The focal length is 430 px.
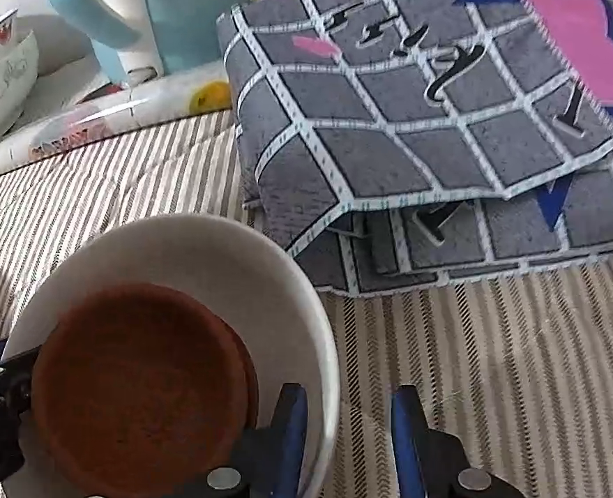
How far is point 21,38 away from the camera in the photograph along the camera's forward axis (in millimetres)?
324

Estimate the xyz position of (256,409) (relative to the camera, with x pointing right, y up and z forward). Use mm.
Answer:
(-15, -47, 121)

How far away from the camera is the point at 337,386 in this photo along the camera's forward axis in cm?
10.3

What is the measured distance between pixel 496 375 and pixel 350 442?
0.063 metres

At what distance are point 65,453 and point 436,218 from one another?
168 mm

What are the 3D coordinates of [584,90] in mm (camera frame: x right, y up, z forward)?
(137, 85, 173)

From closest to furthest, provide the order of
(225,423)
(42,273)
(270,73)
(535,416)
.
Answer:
(225,423) < (535,416) < (270,73) < (42,273)

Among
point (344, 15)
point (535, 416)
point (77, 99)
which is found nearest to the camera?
point (535, 416)

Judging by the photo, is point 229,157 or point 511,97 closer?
point 511,97

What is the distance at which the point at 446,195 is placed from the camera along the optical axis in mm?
153

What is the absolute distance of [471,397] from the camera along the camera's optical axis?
0.149 m

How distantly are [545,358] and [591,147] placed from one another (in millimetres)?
103

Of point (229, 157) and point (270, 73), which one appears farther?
point (229, 157)

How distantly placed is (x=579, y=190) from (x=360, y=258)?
113mm

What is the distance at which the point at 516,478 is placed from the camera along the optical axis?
12.7cm

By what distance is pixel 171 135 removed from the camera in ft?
0.895

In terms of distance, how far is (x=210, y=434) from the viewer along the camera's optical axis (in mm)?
115

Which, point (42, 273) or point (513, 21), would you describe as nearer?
point (513, 21)

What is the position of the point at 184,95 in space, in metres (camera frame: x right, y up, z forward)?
(-0.080, 0.101, 0.260)

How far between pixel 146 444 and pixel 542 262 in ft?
0.581

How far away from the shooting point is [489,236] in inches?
7.07

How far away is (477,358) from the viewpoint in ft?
0.514

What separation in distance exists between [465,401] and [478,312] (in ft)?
0.128
